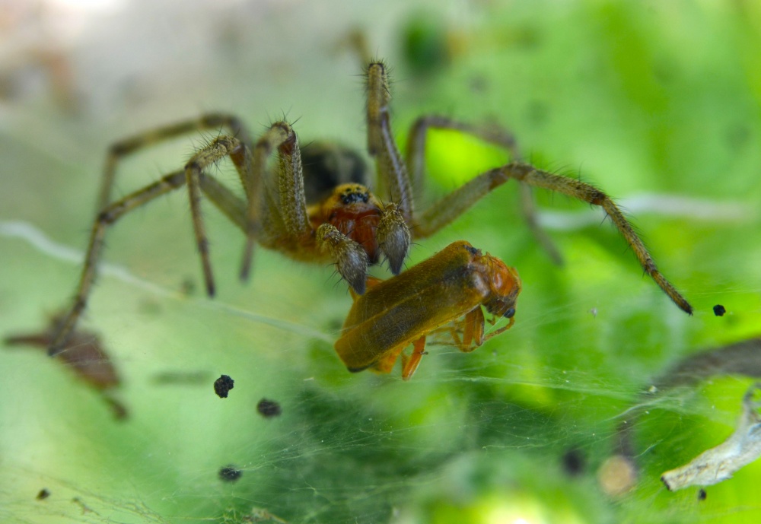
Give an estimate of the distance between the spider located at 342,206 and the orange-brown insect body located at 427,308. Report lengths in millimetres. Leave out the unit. 13
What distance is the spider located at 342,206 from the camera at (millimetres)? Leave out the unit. 58
